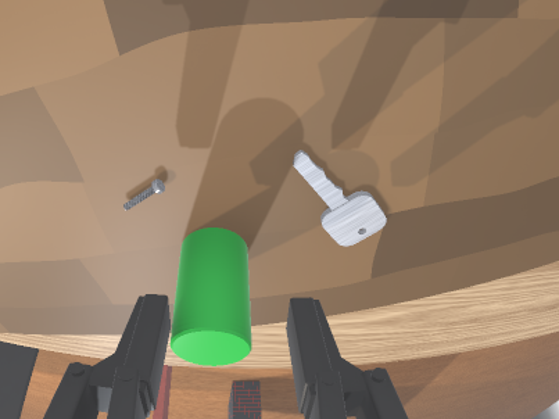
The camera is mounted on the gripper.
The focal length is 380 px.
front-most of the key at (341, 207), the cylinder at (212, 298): cylinder
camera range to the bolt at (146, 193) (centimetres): 14.3
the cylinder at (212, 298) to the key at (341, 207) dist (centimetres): 6.5
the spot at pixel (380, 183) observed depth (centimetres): 15.7
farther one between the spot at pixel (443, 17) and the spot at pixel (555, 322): spot at pixel (555, 322)
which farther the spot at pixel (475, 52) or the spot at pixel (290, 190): spot at pixel (290, 190)
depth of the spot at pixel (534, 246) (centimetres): 20.3
